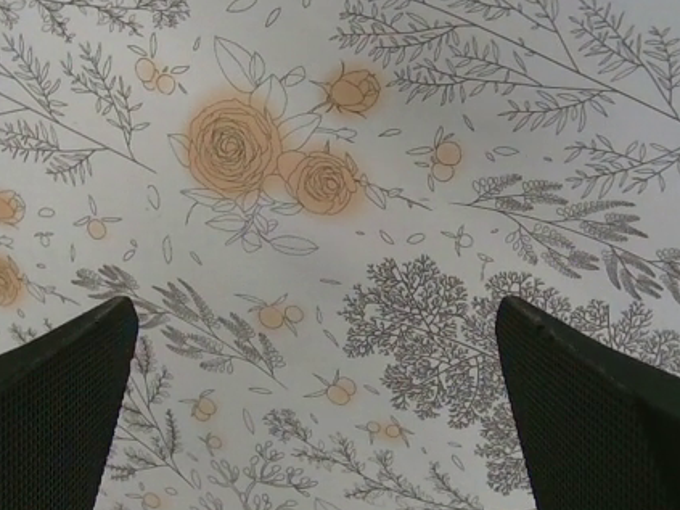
For the fingers to line up with the fabric located at <307, 94>, the hand should shift 0.4 cm to the left.
